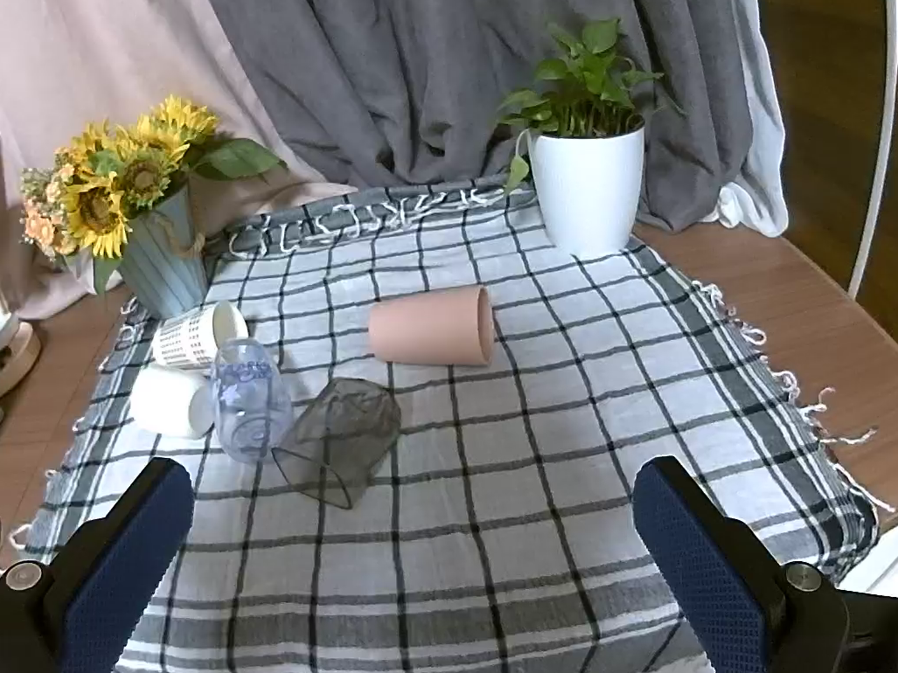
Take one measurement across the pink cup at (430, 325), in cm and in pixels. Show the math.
Real span ≈ 6.9 cm
Edge pixels: (430, 291), (432, 365)
Span in pixels = √((432 − 430)² + (365 − 291)²) = 74 px
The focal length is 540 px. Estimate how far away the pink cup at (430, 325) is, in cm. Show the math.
Distance from the camera = focal length × real span / span in pixels = 540 × 6.9 / 74 = 50.4 cm
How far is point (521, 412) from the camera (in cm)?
45.1
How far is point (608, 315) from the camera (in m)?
0.532
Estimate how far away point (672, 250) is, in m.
0.614
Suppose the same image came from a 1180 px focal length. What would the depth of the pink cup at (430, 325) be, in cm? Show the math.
Distance from the camera = focal length × real span / span in pixels = 1180 × 6.9 / 74 = 110.0 cm
